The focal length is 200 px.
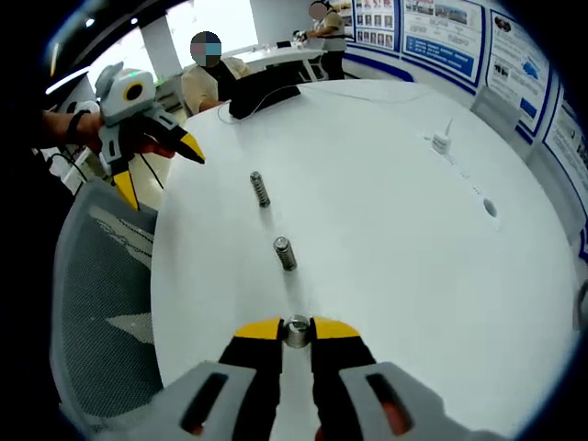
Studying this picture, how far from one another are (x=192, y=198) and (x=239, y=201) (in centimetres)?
9.9

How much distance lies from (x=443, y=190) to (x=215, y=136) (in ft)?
1.679

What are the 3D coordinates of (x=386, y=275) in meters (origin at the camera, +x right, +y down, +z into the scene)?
(0.102, 0.055, 0.203)

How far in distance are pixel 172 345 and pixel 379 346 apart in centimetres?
24.6

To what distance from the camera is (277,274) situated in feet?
0.713

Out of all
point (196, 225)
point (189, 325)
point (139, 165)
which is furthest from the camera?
point (139, 165)

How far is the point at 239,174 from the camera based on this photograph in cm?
31.9

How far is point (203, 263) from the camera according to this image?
0.765ft

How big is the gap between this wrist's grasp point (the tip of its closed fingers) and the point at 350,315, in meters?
0.084

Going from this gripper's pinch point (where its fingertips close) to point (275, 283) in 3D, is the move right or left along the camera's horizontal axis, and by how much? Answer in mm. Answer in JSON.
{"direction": "left", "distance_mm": 30}

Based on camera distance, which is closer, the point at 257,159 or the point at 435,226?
the point at 435,226

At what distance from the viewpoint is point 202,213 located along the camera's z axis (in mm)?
280

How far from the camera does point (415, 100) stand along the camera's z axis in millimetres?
480

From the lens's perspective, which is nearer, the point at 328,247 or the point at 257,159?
the point at 328,247

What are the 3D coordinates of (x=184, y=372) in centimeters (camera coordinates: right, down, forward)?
(-13.8, 17.6, 15.4)

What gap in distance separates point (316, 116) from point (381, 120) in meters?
0.161

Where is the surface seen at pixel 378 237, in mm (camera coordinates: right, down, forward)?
(101, 13, 229)

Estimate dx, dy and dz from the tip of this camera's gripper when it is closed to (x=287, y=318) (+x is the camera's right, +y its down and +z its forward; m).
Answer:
(-0.015, 0.035, 0.064)

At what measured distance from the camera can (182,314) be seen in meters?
0.196

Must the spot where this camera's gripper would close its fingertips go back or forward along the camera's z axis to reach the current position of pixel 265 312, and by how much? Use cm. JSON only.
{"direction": "forward", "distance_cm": 6.9}

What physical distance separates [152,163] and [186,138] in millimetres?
2619

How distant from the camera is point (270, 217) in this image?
262 mm

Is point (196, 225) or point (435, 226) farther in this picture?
point (196, 225)

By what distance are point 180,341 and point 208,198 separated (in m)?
0.223

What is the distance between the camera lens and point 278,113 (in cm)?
44.1

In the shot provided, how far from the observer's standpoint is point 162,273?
22.9 centimetres

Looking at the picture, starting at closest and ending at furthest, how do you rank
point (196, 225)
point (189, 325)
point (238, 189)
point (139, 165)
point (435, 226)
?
1. point (189, 325)
2. point (435, 226)
3. point (196, 225)
4. point (238, 189)
5. point (139, 165)
